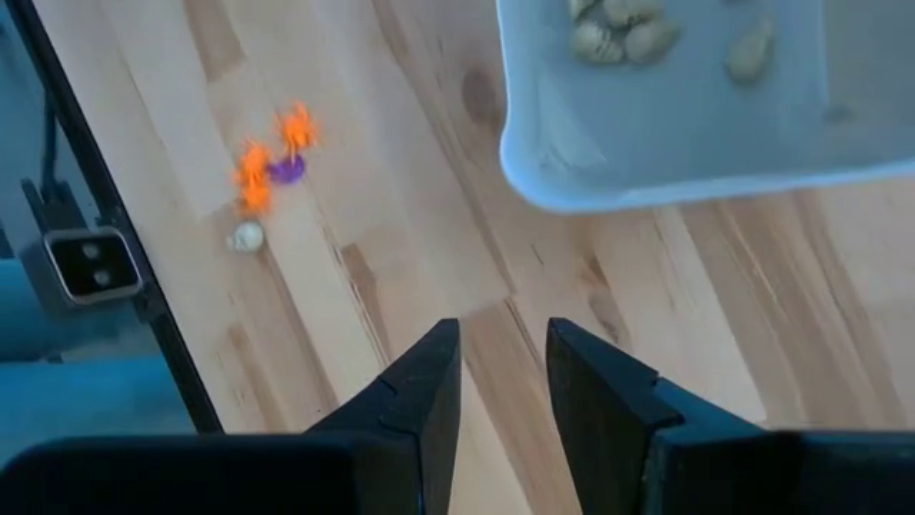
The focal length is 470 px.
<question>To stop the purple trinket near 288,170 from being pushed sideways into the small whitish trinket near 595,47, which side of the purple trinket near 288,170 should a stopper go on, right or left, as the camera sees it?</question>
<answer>right</answer>
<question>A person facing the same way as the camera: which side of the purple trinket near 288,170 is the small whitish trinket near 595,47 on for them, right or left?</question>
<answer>right</answer>
